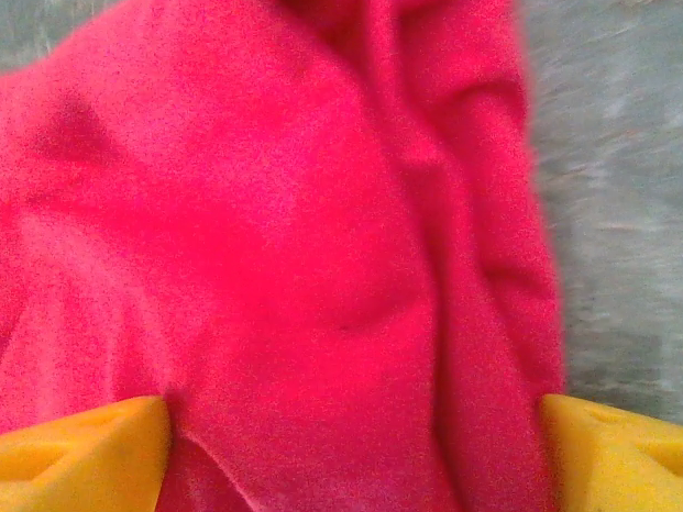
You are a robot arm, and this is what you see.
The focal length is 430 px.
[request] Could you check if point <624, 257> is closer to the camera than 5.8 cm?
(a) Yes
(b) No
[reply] (b) No
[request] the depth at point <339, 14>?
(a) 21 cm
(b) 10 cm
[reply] (b) 10 cm
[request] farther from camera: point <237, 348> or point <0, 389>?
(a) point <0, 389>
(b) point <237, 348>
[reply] (a) point <0, 389>
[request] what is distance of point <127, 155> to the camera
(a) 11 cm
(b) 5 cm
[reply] (a) 11 cm
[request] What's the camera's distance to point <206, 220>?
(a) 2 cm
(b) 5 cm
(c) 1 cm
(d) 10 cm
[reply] (d) 10 cm
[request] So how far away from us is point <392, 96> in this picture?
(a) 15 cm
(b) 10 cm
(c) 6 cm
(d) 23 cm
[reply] (b) 10 cm
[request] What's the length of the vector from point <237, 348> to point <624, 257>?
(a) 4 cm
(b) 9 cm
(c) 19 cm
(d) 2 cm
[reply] (b) 9 cm
